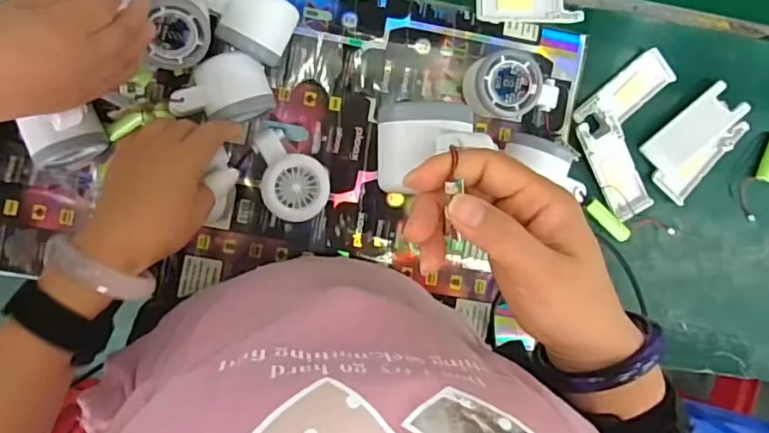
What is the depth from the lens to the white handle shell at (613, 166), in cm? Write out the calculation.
Edges: (593, 111), (636, 216)
Real span across the view ≈ 10.9 cm
Apparent span = √((636 − 593)² + (216 − 111)²) = 113 px
Focal length ≈ 560 px
Distance = focal length × real span ÷ apparent span = 560 × 10.9 ÷ 113 = 54.0 cm
